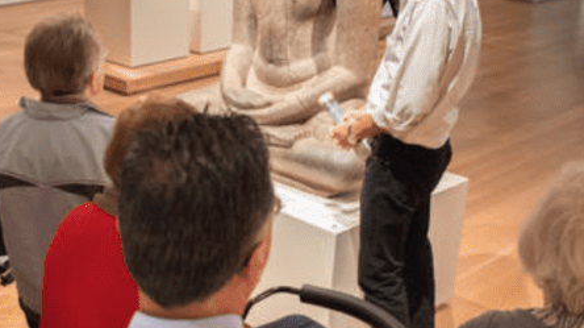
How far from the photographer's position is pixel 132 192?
103cm

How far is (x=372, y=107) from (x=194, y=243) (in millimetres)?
2057

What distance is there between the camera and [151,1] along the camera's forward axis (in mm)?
7540

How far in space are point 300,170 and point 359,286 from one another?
63 centimetres

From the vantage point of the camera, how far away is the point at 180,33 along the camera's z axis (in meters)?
7.97

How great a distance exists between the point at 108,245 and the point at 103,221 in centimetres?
5

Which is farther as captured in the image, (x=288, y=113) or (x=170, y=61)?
(x=170, y=61)

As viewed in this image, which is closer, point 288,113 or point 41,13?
point 288,113

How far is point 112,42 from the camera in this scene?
7.62 metres

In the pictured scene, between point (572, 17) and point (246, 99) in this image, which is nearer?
point (246, 99)

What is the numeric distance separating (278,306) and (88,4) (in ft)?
15.7

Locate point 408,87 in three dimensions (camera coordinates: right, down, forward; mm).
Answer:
(352, -236, 2864)

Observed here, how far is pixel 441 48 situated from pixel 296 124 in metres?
1.14

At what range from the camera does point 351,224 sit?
353cm

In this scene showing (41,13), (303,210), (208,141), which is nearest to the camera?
(208,141)

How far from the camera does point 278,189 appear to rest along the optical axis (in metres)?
3.84

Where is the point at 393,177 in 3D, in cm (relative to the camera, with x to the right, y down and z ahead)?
(33, 4, 309)

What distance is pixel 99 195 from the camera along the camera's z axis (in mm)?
1674

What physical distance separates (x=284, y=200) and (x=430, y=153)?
816mm

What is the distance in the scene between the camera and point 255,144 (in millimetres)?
1052

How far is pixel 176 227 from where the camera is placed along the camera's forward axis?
101cm

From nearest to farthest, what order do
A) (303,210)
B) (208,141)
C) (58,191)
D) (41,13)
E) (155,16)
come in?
1. (208,141)
2. (58,191)
3. (303,210)
4. (155,16)
5. (41,13)

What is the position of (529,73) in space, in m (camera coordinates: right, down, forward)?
(2.02, -0.79, 8.17)
